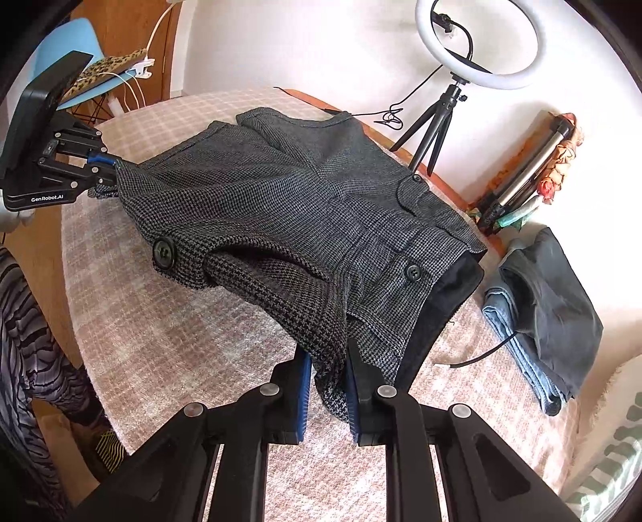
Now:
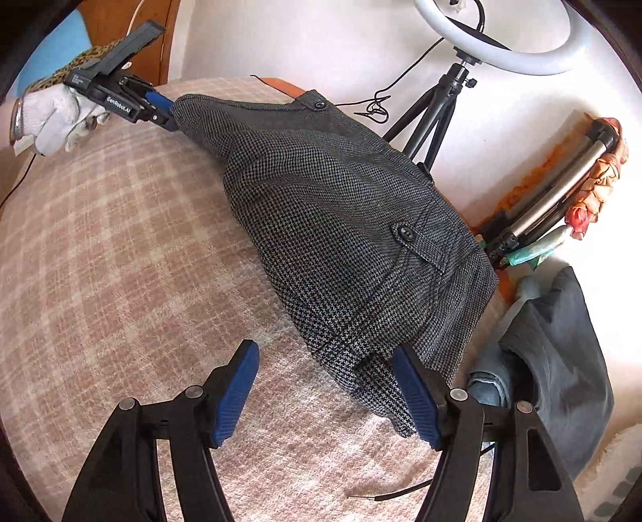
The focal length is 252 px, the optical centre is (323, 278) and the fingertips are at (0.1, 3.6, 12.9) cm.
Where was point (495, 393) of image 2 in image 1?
[504, 301]
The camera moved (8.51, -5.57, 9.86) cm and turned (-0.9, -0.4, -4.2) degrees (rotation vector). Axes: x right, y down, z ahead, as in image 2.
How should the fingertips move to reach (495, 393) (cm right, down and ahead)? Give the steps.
Same point in image 1: (504, 301)
Lens distortion: too large to triangulate
Depth ≈ 16.3 cm
Right of the camera ≈ 14.9 cm
Down from the camera ≈ 10.0 cm
From the fingertips = (right, down, depth) - fingertips = (14.9, 10.0, 16.3) - (0.1, 3.6, 12.9) = (14.8, 6.4, 3.4) cm
Would the fingertips close on that exact spot? no
